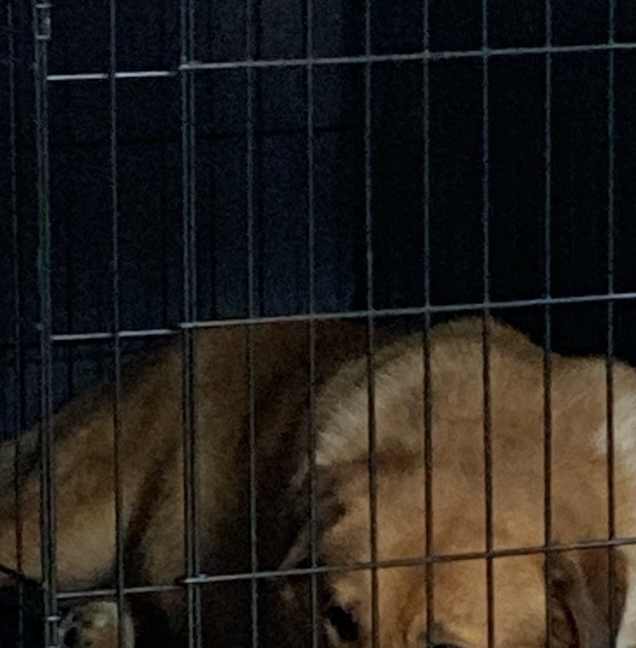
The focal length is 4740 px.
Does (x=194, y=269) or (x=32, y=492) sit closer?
(x=194, y=269)

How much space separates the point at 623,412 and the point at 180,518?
2.45 feet

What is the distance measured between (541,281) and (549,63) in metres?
1.79

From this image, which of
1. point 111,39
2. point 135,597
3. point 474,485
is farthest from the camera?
point 135,597

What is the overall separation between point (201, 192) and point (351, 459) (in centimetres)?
174

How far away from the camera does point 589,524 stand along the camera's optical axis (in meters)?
5.96

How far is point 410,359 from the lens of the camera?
6359mm

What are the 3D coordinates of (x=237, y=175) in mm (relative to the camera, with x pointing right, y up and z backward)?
(-135, 250, -8010)

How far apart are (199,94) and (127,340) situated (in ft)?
1.59

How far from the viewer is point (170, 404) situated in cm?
682

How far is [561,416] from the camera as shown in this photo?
6.12 meters

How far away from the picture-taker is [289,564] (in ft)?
19.6

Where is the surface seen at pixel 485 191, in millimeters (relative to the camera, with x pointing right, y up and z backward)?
(189, 150, -5367)

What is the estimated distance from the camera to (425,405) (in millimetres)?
5725

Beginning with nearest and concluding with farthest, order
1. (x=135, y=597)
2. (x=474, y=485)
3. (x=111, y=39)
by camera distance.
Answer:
(x=111, y=39), (x=474, y=485), (x=135, y=597)

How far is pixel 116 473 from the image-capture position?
5329 mm

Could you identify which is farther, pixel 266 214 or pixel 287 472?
pixel 266 214

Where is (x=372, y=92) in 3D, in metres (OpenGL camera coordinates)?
(0.09, 0.37, -7.59)

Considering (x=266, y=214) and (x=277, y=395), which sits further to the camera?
(x=266, y=214)

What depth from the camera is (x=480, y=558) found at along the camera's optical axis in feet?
18.6

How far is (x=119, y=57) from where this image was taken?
7.67m

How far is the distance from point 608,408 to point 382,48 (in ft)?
6.33

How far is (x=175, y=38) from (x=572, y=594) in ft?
6.81
